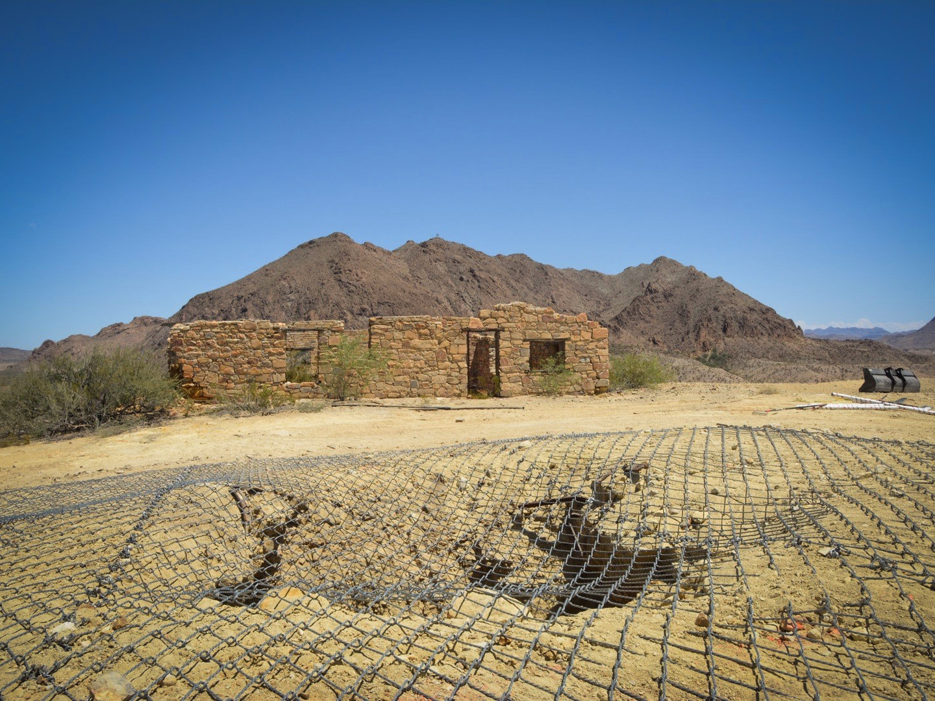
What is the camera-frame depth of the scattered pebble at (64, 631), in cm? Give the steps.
Edges: (49, 634), (76, 625)
Actual size parallel to the image plane ≈ 12.8 cm
Apparent size = √((76 - 49)² + (634 - 625)²) = 28 px
Focal length ≈ 550 px
Depth = focal length × actual size / apparent size = 550 × 12.8 / 28 = 251.4 cm
